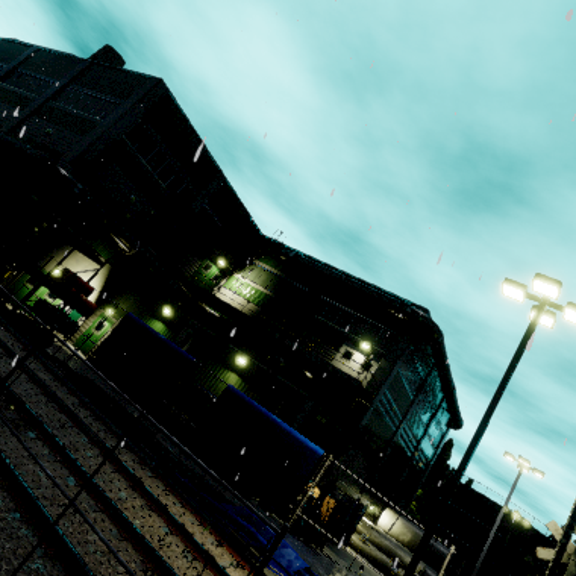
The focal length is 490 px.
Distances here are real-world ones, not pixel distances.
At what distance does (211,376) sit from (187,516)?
14481 mm

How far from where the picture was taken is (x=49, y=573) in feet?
20.3

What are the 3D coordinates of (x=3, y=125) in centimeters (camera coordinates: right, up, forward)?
(-1853, 1097, 3306)

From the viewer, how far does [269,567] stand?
45.7ft

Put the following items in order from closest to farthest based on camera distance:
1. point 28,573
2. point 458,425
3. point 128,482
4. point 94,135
point 28,573, point 128,482, point 94,135, point 458,425

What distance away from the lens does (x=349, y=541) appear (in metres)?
34.5

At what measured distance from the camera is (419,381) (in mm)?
38256

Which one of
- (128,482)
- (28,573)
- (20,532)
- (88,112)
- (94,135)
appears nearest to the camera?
(28,573)

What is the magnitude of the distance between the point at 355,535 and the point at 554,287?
27924 millimetres

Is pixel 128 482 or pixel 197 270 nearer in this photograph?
pixel 128 482

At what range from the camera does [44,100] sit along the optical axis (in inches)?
1286

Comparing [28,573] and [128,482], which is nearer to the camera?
[28,573]

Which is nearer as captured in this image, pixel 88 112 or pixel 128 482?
pixel 128 482

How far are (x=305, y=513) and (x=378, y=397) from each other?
1087 centimetres

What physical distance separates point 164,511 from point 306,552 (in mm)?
11846

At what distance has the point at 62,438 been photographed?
11.7m

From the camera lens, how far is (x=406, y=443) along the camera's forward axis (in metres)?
41.6

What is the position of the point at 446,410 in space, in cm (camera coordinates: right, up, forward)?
(1489, -1104, 4493)

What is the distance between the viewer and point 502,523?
61580 mm

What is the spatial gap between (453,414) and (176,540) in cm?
3928

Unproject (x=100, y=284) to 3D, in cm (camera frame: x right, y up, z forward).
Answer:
(-1171, 47, 3243)

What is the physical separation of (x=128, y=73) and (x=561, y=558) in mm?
33018

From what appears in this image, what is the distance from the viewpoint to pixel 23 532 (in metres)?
6.62
